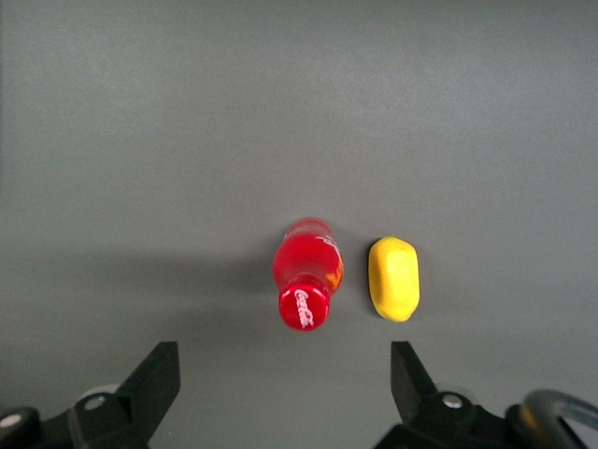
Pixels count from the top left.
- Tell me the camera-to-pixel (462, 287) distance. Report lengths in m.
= 0.373
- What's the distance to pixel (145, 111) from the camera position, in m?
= 0.355
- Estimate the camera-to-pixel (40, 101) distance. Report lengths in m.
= 0.355
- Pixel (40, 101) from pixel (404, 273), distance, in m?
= 0.392
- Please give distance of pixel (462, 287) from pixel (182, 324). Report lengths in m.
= 0.298
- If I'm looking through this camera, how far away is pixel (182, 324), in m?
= 0.384
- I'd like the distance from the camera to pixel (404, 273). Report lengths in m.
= 0.326
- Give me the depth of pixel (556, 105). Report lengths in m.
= 0.346
